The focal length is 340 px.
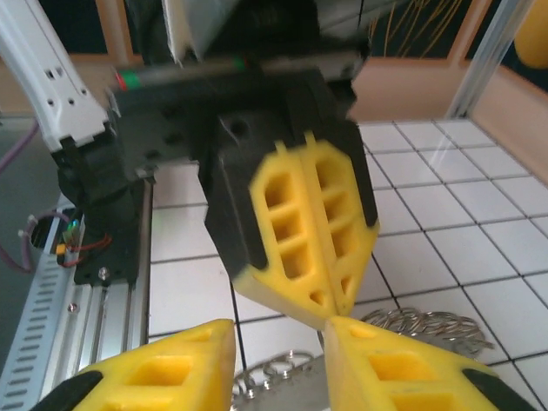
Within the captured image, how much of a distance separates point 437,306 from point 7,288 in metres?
0.521

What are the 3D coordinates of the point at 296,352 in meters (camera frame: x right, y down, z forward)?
(0.024, 0.158, 0.366)

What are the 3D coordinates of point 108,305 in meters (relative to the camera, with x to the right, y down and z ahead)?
(-0.192, 0.115, 0.392)

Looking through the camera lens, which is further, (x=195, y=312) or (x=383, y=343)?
(x=195, y=312)

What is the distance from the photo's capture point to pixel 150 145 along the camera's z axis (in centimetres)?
11.4

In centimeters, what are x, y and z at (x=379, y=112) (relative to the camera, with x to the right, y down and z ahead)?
(24.9, -21.9, 81.0)

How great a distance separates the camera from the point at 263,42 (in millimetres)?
115

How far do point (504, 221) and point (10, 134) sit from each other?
0.858 meters

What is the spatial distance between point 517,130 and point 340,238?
807mm

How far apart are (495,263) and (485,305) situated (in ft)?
0.270

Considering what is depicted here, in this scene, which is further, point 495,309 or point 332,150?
point 495,309

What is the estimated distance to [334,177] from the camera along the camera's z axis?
119mm

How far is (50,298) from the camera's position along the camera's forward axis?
0.390 metres

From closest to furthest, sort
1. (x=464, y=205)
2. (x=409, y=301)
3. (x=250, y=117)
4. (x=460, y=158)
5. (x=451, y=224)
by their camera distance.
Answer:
1. (x=250, y=117)
2. (x=409, y=301)
3. (x=451, y=224)
4. (x=464, y=205)
5. (x=460, y=158)

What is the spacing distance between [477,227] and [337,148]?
52.4cm

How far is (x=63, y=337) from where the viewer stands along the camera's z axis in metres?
0.360

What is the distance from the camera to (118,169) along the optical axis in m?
0.384

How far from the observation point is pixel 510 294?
455mm

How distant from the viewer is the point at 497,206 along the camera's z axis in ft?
1.915

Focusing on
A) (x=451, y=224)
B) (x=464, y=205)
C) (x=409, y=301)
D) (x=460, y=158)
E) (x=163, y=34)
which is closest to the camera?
(x=163, y=34)

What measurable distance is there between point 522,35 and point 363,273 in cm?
84.1

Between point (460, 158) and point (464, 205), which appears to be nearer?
point (464, 205)

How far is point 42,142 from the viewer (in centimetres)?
59.4
